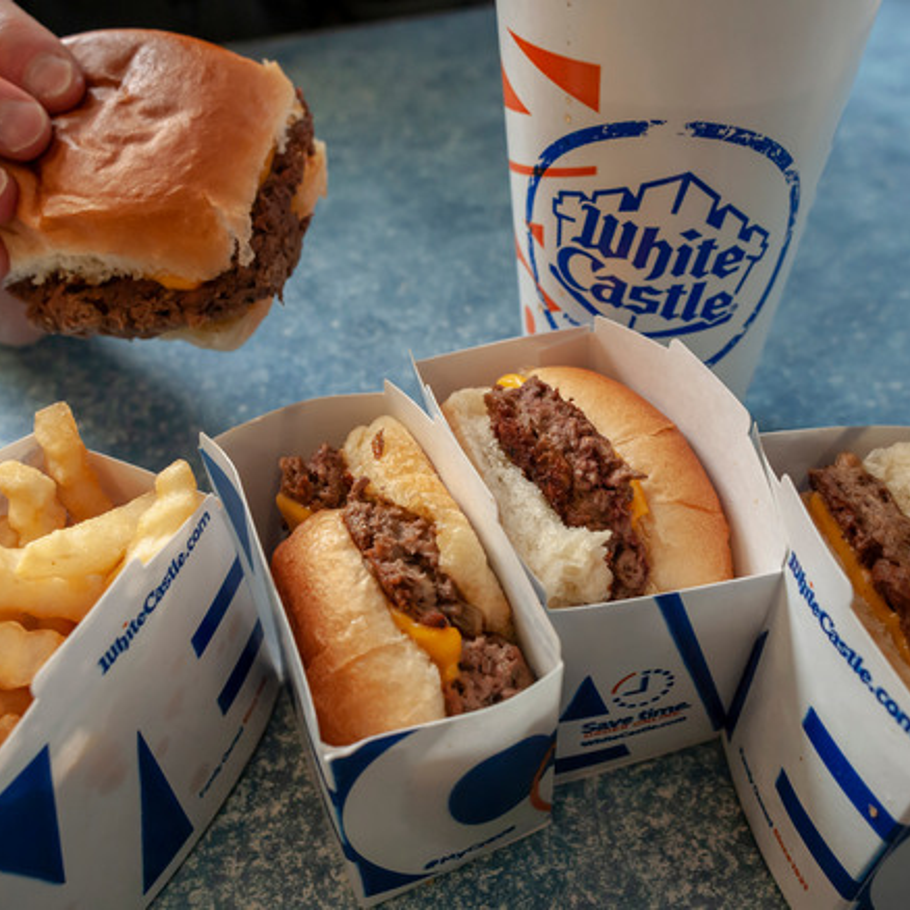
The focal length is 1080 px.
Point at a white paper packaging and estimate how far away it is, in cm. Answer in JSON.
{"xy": [426, 763], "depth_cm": 19.9}
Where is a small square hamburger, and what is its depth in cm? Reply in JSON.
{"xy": [165, 196], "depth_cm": 24.9}
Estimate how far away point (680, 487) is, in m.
0.25
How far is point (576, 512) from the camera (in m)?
0.24
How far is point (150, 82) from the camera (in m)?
0.27
